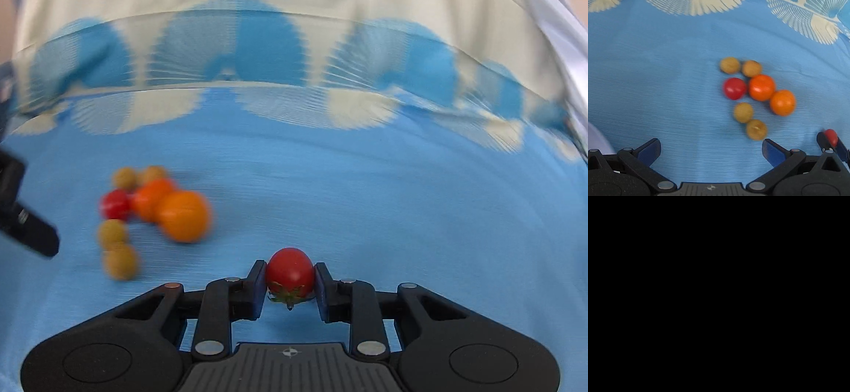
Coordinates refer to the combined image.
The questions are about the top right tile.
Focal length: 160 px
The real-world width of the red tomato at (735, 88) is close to 3.2 centimetres.
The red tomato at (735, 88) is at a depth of 20.0 centimetres.
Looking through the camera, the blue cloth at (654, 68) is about 21.3 centimetres away.
